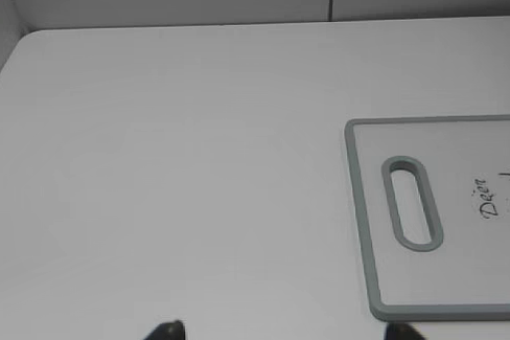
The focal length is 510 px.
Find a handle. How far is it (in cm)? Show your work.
Location: (407, 163)
Edge pixels: (389, 209), (433, 198)
Span in the image = √((433 - 389)² + (209 - 198)²) = 45 px
True span ≈ 4.1 cm
Distance from the camera = focal length · true span / span in the image = 510 · 4.1 / 45 = 46.5 cm
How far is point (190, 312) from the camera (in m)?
0.39
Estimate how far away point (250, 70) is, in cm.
59.6
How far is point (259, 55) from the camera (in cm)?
61.4
